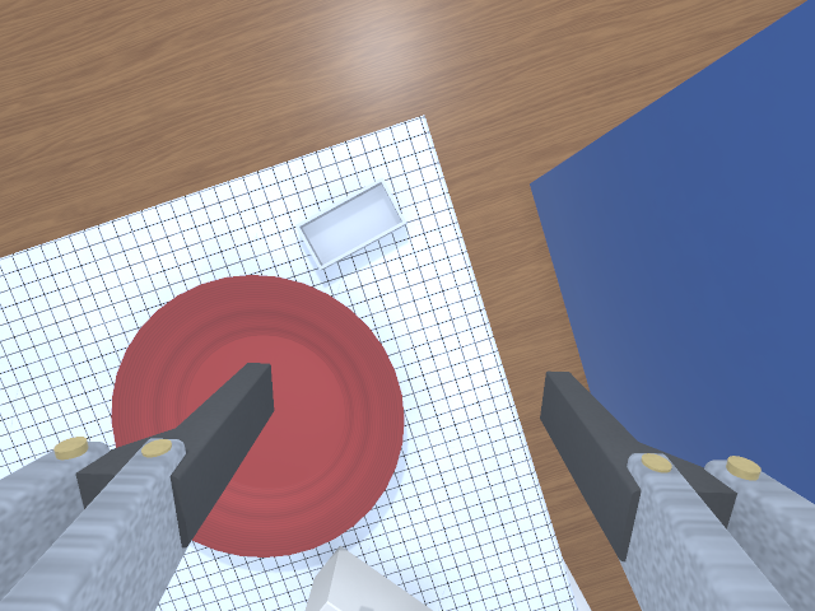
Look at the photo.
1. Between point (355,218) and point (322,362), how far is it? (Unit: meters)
0.103 metres.
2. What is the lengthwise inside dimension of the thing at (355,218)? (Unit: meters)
0.062 metres.
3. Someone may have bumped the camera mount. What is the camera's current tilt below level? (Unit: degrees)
85°.
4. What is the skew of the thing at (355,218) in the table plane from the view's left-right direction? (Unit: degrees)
28°.
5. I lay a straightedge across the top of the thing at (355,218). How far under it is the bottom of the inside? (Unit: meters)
0.008 metres.
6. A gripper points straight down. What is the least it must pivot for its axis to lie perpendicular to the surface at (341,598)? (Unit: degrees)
90°.
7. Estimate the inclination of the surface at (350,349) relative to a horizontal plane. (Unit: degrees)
19°.
